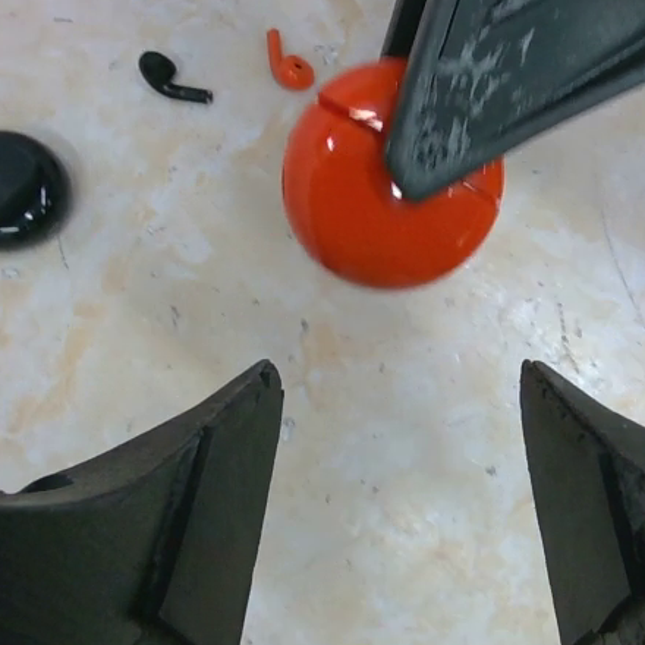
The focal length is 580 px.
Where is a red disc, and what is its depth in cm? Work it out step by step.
Position in the image: (381, 241)
Endpoints: (308, 109), (460, 263)
Apparent span = √((460 − 308)² + (263 − 109)²) = 216 px
Real span ≈ 4.6 cm
Distance = focal length × real span / apparent span = 580 × 4.6 / 216 = 12.4 cm
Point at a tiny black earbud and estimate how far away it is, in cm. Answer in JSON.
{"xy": [157, 68], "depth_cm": 24.4}
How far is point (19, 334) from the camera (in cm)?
23.0
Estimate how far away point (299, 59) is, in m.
0.25
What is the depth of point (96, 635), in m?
0.07
